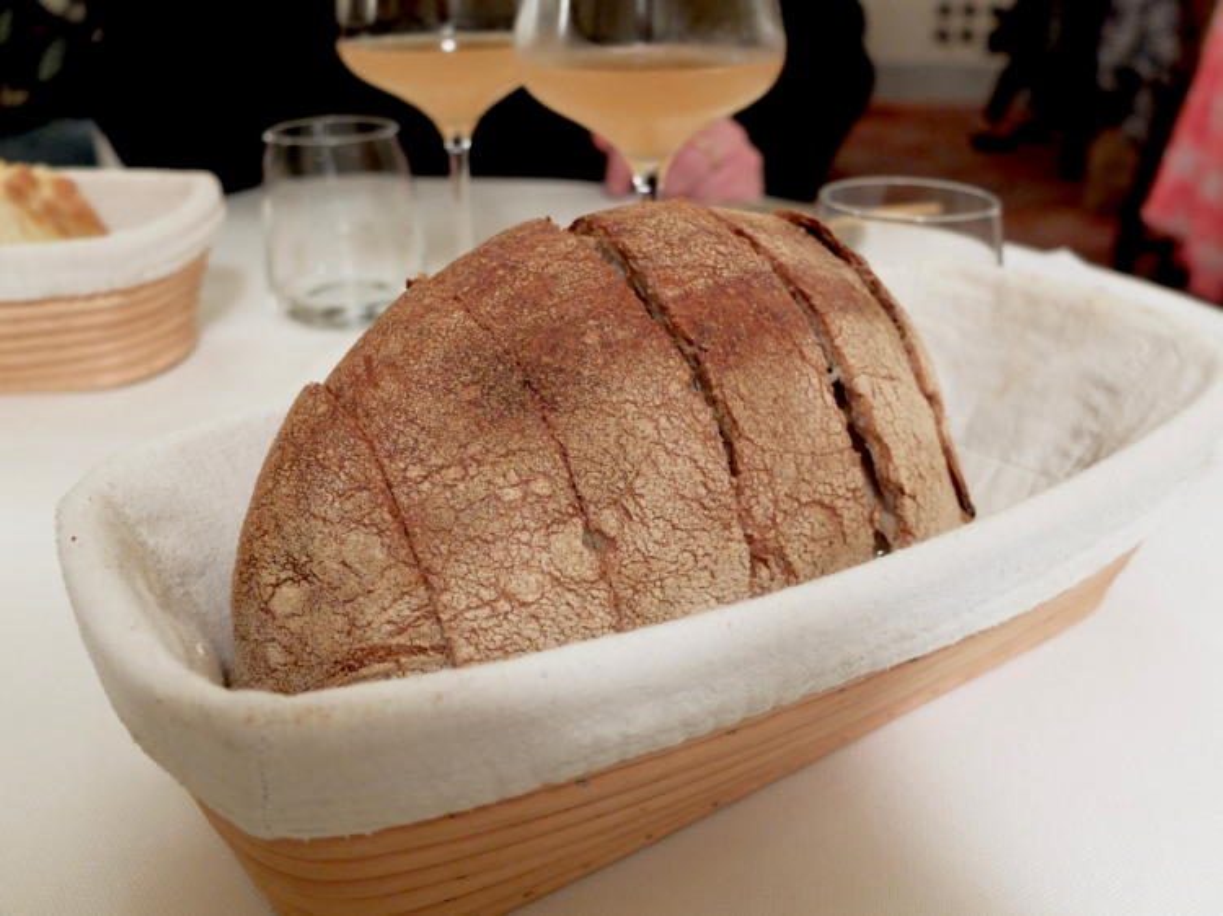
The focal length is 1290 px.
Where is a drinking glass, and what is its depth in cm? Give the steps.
Pixel: (338, 219)
Opposite edges: (331, 118), (346, 326)
Size in pixels = sqrt((346 - 331)**2 + (326 - 118)**2) = 209 px
Real size ~ 9.4 cm
Distance from the camera = focal length * real size / size in pixels = 1290 * 9.4 / 209 = 58.0 cm
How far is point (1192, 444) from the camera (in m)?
0.350
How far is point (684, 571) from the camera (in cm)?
32.1
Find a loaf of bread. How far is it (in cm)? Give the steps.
Pixel: (589, 450)
Opposite edges: (237, 561), (915, 339)
Size in pixels = sqrt((915 - 237)**2 + (561 - 339)**2) = 713 px
Real size ~ 18.0 cm
Distance from the camera = focal length * real size / size in pixels = 1290 * 18.0 / 713 = 32.6 cm
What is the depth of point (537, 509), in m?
0.314
